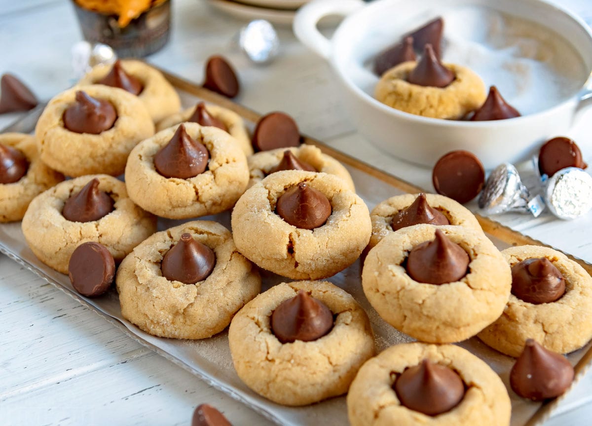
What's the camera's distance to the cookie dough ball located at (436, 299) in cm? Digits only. 30.0
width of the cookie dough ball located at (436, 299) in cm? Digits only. 4.8
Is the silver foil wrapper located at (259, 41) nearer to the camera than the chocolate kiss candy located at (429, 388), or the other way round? chocolate kiss candy
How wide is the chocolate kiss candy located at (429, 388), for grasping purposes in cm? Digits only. 2.2
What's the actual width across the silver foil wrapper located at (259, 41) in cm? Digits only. 2.3
